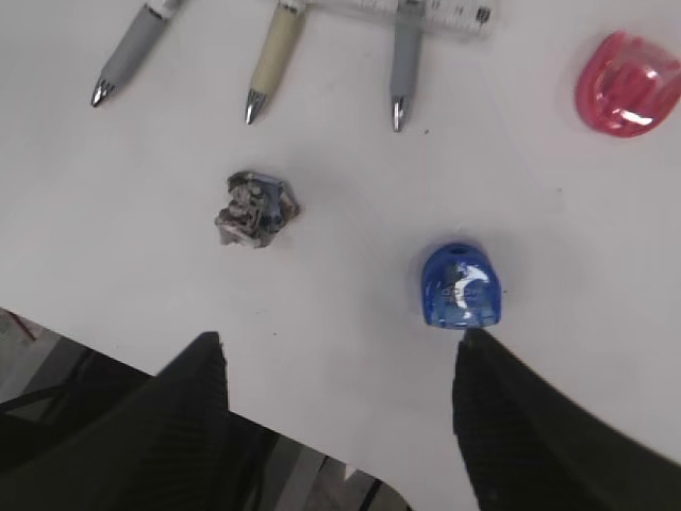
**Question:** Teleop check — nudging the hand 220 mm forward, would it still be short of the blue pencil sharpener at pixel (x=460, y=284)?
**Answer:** no

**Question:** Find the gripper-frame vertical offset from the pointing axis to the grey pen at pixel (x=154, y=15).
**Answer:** up by 2.6 in

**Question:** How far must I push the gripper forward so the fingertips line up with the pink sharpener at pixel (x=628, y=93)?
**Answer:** around 4.7 in

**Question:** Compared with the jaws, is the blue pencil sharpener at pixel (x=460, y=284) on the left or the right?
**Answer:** right

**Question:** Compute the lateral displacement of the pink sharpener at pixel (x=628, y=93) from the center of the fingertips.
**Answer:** right by 4.8 in

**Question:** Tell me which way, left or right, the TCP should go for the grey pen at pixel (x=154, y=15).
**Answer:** left

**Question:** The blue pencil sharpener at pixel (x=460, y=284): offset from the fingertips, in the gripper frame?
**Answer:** right by 2.3 in; down by 1.9 in; forward by 4.5 in

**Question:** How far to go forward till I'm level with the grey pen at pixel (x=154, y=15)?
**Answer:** around 6.1 in

